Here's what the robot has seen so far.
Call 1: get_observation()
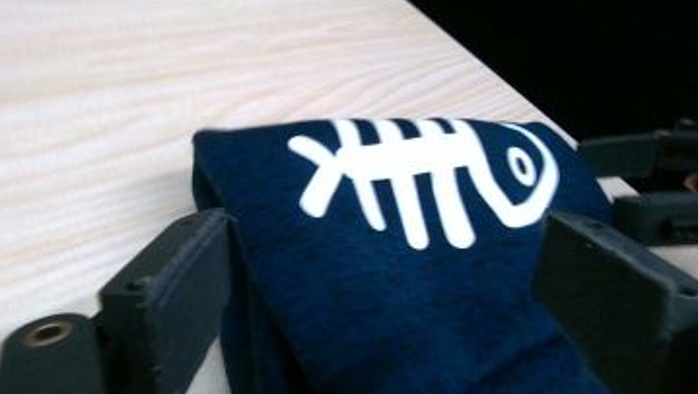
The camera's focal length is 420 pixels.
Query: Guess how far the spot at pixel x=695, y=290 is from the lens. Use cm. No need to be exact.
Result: It's about 6cm away.
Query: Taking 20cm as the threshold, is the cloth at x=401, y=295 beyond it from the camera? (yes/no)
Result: No
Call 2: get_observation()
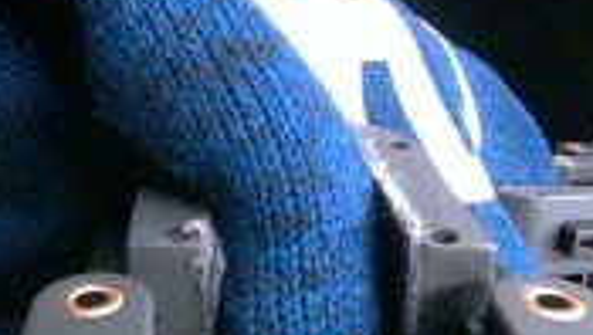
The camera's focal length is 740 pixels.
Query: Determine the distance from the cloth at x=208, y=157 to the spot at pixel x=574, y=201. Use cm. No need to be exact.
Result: Roughly 15cm.
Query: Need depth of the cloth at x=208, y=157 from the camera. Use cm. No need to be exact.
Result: Roughly 8cm.
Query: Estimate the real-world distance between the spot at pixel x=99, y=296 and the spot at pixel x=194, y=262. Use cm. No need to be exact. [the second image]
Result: About 1cm apart.
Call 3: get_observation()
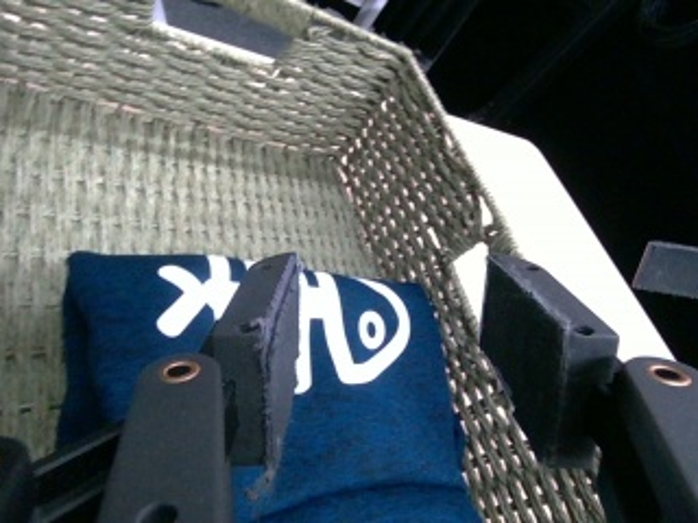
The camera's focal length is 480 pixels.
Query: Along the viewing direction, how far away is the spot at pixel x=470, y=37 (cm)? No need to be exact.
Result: That's 164cm.
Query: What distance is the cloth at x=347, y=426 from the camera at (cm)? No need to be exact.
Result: The depth is 22cm.
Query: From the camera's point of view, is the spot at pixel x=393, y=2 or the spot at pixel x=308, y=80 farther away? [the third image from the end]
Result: The spot at pixel x=393, y=2 is the more distant one.
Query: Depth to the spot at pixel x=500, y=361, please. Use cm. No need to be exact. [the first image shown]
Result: I'd say 15cm.
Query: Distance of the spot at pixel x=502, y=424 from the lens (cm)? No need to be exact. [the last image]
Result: 26cm from the camera.
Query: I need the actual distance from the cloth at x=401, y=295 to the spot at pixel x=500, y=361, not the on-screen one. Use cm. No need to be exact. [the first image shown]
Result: Around 4cm.
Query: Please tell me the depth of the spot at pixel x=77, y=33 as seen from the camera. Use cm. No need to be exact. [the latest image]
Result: 26cm, roughly.
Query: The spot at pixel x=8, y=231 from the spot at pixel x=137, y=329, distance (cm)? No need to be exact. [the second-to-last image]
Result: About 4cm apart.
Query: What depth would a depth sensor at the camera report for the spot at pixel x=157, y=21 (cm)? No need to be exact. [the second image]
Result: I'd estimate 8cm.
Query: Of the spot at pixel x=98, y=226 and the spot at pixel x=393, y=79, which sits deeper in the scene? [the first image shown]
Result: The spot at pixel x=393, y=79, I'd say.
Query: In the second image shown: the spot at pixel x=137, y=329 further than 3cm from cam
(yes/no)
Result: Yes
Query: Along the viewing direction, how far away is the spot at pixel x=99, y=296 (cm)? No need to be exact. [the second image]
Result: 7cm.
